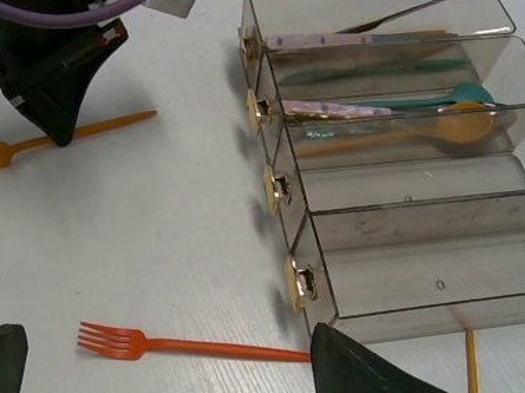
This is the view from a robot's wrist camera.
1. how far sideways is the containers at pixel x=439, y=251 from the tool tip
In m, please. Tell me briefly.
Should be 0.203 m right.
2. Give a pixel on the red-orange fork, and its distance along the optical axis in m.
x=190, y=346, 0.384 m
